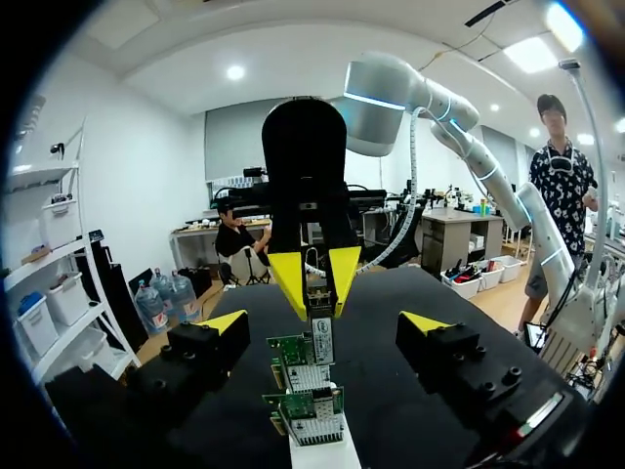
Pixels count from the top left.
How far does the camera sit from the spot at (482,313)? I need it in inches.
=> 14.5 inches
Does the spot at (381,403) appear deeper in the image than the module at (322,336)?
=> yes
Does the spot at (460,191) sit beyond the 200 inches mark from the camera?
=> no
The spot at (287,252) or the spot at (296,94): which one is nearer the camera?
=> the spot at (287,252)
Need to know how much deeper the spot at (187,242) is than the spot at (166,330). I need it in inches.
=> 46.8 inches
